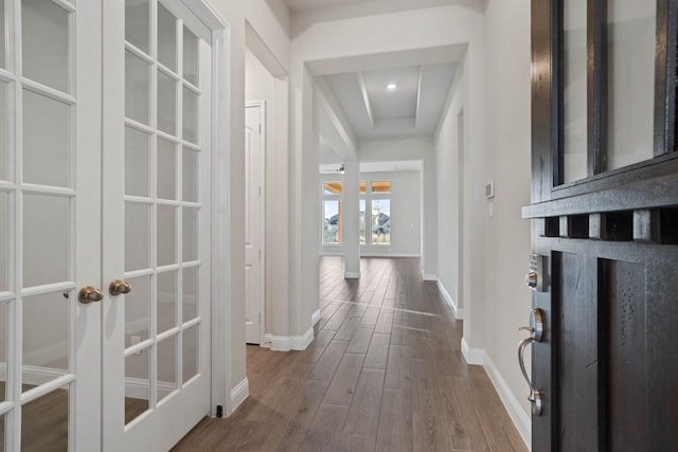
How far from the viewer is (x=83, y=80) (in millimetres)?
1181

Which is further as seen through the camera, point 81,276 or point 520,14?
point 520,14

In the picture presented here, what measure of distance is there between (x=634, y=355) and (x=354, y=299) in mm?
4597

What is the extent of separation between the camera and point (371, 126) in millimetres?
6105

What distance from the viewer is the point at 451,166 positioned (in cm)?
443

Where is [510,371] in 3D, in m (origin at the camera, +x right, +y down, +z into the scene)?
(1.08, 0.92, 2.03)

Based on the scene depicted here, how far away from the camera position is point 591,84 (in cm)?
62

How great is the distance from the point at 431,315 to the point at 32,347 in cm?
379

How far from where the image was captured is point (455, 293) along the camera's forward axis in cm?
416

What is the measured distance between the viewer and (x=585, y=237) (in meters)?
0.65

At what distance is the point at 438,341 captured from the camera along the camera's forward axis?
10.5 feet

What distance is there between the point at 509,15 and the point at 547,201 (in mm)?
1915

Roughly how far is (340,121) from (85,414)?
4656 mm

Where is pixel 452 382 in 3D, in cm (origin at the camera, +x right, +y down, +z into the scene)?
(85, 117, 239)

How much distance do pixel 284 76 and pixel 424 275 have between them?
490 centimetres

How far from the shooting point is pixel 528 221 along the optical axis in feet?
5.93

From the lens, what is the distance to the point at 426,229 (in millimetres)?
6691

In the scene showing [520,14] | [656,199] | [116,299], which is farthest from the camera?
[520,14]

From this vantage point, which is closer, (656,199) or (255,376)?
(656,199)

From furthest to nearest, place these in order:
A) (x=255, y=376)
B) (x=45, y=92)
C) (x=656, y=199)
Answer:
(x=255, y=376)
(x=45, y=92)
(x=656, y=199)

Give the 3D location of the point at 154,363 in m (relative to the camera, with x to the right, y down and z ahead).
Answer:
(-0.89, 0.66, 1.54)

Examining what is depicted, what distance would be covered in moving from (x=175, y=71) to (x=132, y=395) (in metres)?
1.60

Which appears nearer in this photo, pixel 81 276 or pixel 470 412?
pixel 81 276
